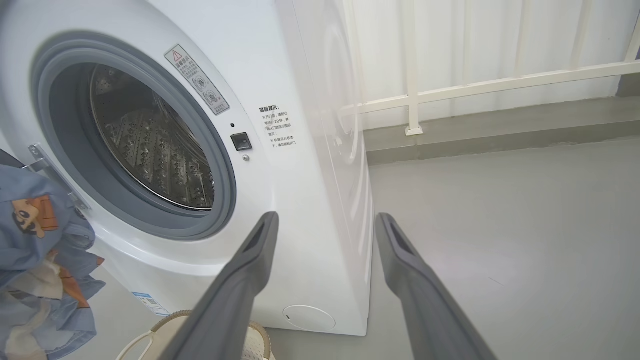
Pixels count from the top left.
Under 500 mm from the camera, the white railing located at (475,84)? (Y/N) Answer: N.
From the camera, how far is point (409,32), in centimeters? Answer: 83.7 cm.
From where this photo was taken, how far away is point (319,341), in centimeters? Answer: 50.8 cm.
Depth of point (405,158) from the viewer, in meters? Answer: 1.006 m.
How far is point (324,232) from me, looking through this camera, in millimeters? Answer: 329 mm.
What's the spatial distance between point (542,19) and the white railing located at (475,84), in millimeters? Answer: 278 mm.
